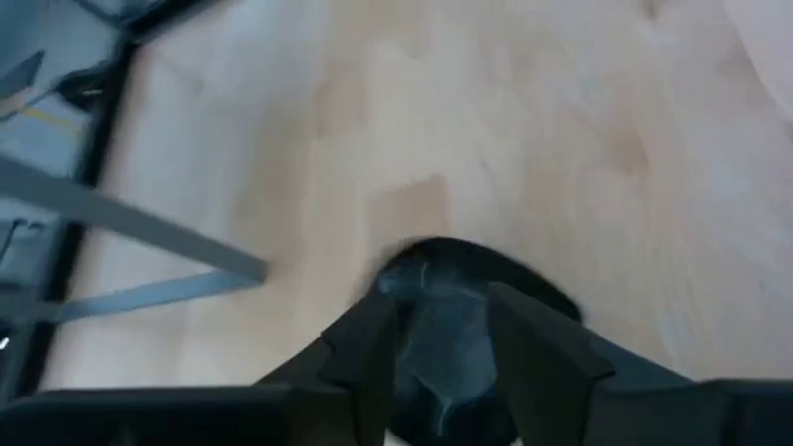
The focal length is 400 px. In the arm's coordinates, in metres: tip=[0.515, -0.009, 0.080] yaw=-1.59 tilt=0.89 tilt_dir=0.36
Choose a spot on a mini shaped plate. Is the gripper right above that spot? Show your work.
Mini shaped plate: at (457, 325)
Going straight down, the gripper lands at: (498, 341)
Gap right in the image ≈ -0.011 m
Gap up in the image ≈ 0.004 m
Image right, in the arm's axes = (cos(yaw), sin(yaw)) = (cos(-1.59), sin(-1.59)) = (-0.019, -1.000)
Image up, in the arm's axes = (-sin(yaw), cos(yaw)) = (1.000, -0.019)
Move = gap right · image right + gap up · image up = -0.011 · (-0.019, -1.000) + 0.004 · (1.000, -0.019) = (0.004, 0.011) m
Target = tip + move = (0.515, -0.009) + (0.004, 0.011) = (0.519, 0.002) m
Length of the move = √(0.004² + 0.011²) = 0.012 m
Lined up (within 0.02 m)? 0.012 < 0.02, so yes
